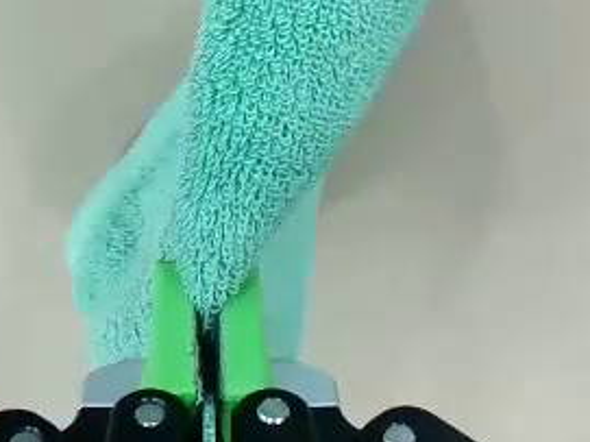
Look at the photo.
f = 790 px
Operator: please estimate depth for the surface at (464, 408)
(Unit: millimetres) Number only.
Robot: 349
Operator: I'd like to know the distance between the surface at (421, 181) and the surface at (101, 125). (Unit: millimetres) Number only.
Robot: 132
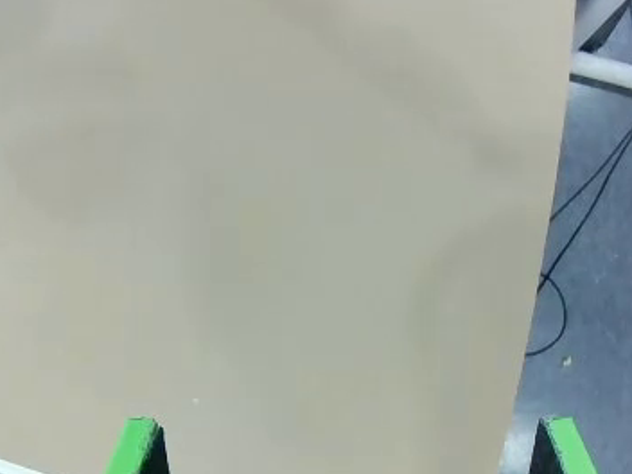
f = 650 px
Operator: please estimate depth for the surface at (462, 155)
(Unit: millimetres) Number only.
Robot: 557
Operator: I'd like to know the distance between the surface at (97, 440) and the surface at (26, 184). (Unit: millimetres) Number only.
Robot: 246
